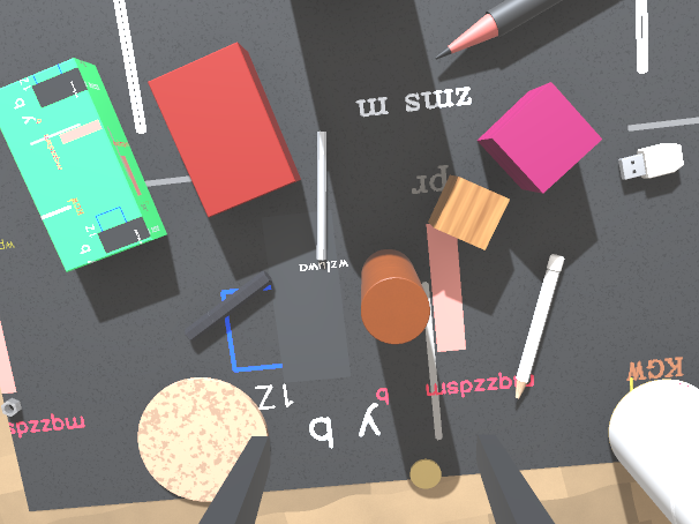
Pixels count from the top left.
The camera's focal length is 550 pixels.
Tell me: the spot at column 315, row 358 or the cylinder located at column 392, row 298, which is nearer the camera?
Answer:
The cylinder located at column 392, row 298.
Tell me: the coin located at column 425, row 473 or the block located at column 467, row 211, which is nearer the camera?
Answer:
The block.
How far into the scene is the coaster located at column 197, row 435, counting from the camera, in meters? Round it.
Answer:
0.36 meters.
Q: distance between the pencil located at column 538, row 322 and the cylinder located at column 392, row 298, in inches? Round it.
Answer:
5 inches.
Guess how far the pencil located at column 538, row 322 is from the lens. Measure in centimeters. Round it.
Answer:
33 centimeters.
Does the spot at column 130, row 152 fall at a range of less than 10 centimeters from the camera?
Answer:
No.
